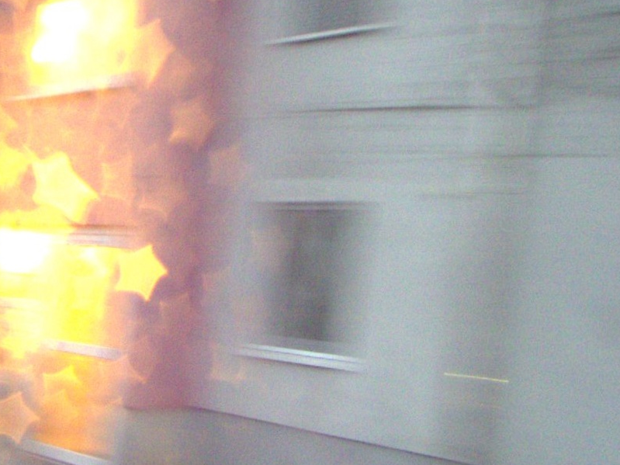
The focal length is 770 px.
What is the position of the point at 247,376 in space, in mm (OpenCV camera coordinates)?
(-552, 1251, 6950)

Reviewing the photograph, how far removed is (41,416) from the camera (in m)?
3.70

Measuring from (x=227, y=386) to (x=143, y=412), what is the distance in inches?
36.7

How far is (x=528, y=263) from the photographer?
19.5 ft

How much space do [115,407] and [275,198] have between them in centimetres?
230

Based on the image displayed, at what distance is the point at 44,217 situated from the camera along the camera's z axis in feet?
23.8

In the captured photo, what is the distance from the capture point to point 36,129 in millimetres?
7485

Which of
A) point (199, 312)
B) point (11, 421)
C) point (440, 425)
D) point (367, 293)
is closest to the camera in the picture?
point (11, 421)

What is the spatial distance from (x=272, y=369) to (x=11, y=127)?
364 cm

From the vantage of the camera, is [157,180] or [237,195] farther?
[237,195]

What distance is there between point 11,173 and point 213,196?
7.23ft

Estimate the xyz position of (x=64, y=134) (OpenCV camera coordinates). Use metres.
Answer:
(-2.36, -0.93, 7.26)

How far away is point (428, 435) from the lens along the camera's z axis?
607 centimetres

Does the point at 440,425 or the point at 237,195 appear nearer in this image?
the point at 440,425

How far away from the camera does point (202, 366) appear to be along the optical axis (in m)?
7.09

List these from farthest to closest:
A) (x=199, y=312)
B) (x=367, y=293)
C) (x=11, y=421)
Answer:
(x=199, y=312) > (x=367, y=293) > (x=11, y=421)

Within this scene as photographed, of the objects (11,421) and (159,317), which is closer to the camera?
(11,421)

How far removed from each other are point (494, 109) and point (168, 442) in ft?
17.7

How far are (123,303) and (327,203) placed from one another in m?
1.97

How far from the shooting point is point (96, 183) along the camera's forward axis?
6.97 meters

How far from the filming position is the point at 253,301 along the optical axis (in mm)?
7045

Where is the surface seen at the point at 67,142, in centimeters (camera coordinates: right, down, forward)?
(-231, -86, 721)

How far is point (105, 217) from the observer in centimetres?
687
